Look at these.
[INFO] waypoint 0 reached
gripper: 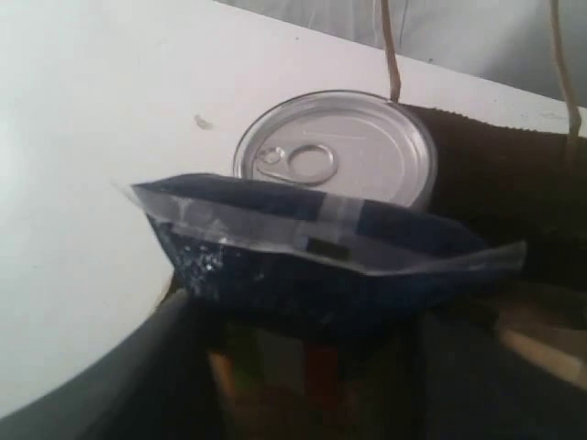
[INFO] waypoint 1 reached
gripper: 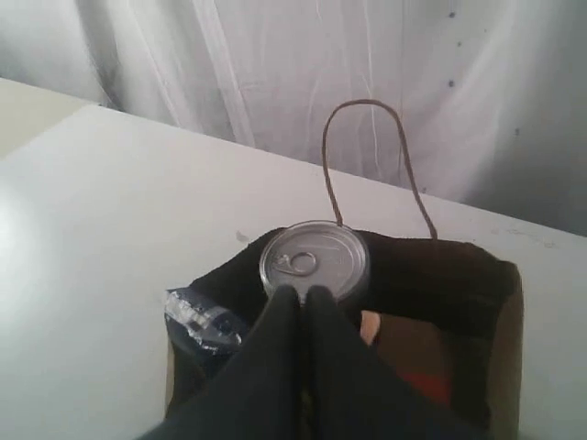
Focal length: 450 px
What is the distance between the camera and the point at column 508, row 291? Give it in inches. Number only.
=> 11.1
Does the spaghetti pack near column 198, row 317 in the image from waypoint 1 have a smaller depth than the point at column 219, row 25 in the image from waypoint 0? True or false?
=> True.
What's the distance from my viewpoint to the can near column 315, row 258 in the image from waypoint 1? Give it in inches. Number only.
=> 12.1
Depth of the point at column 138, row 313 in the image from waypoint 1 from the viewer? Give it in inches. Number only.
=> 25.4
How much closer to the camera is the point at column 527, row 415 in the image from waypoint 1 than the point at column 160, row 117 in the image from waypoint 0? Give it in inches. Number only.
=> 3.4
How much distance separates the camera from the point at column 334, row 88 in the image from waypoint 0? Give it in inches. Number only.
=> 22.8
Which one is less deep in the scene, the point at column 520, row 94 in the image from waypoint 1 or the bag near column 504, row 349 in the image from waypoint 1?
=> bag near column 504, row 349 in the image from waypoint 1
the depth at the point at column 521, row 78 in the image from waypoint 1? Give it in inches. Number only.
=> 24.5
